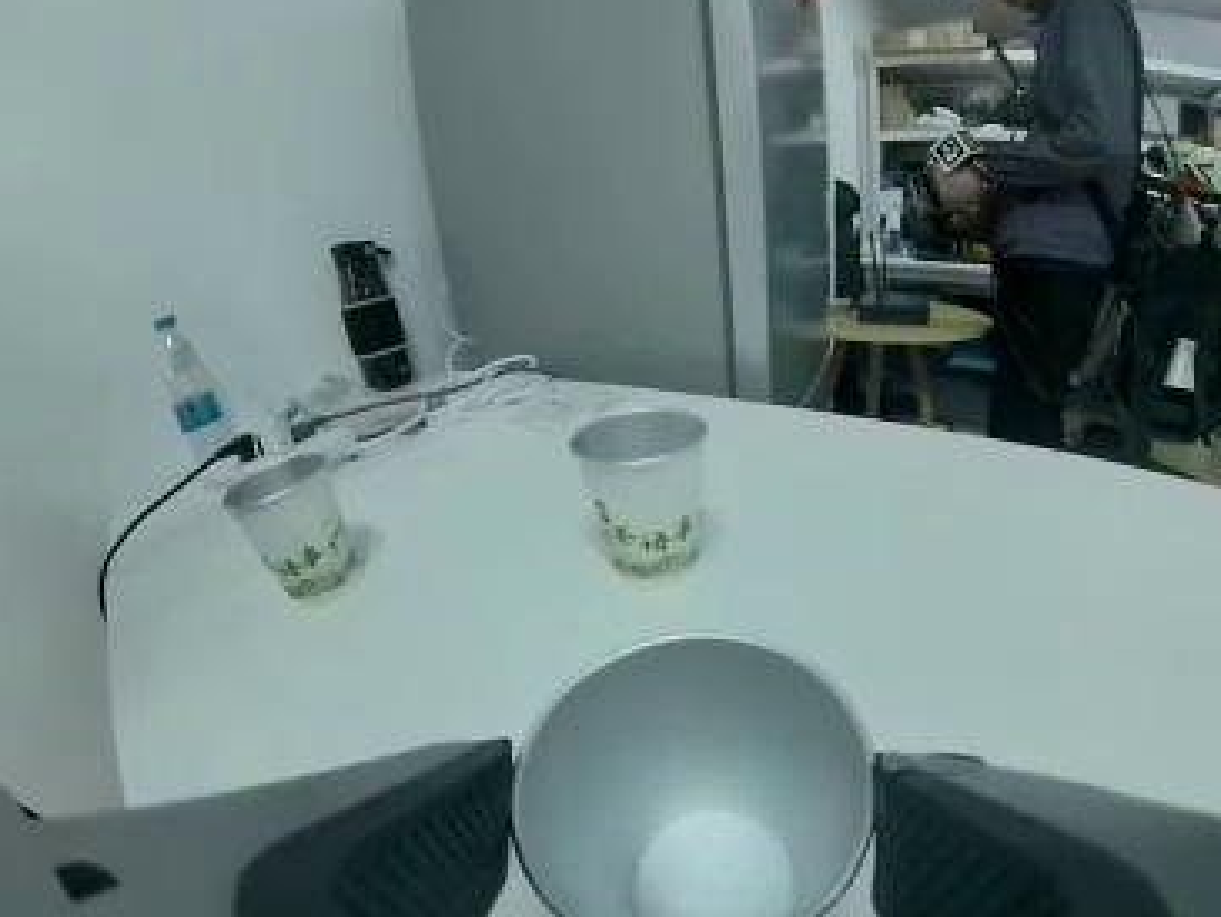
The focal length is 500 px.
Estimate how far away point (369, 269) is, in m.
0.70
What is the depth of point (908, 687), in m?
0.21
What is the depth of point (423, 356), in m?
0.87
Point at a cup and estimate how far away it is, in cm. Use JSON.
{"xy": [653, 476], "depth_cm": 25.1}
